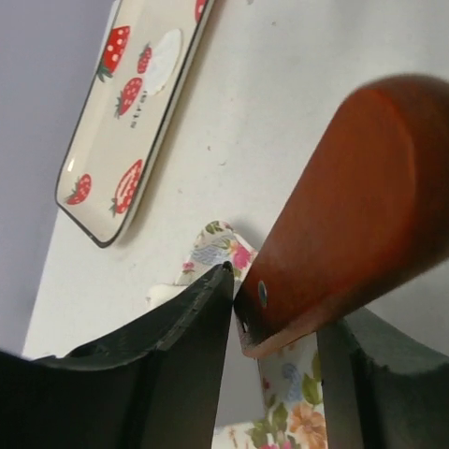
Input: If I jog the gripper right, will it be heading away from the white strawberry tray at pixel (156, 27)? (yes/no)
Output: yes
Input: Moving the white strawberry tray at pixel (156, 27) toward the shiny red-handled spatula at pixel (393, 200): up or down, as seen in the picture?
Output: down
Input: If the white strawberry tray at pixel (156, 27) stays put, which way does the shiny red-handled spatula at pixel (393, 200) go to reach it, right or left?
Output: left
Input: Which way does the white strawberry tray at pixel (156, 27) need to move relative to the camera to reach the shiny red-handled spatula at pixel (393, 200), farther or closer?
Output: closer
